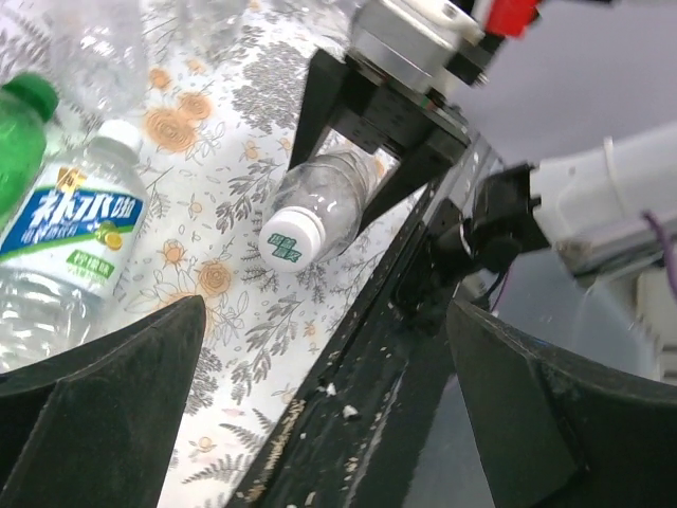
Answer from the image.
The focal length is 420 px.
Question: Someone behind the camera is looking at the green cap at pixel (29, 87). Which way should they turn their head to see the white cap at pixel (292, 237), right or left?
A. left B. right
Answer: B

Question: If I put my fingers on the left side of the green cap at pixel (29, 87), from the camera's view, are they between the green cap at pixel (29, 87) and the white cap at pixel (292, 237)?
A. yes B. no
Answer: B

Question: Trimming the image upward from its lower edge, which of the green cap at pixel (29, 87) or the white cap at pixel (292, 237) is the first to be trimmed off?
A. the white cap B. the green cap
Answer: A

